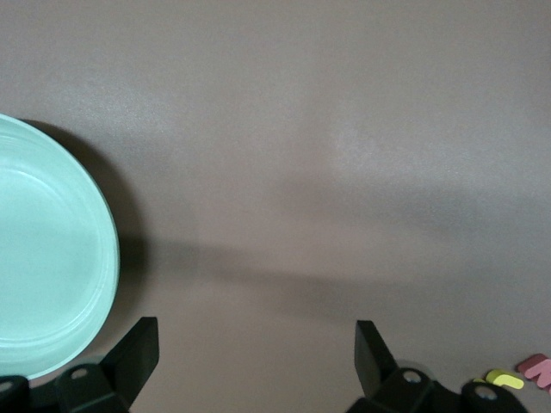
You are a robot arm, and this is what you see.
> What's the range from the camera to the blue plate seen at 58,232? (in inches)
Approximately 9.9 inches
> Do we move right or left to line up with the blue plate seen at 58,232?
Left
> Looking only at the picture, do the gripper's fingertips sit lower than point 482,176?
Yes
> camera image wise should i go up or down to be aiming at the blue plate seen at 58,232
Up
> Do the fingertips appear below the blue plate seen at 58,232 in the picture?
Yes
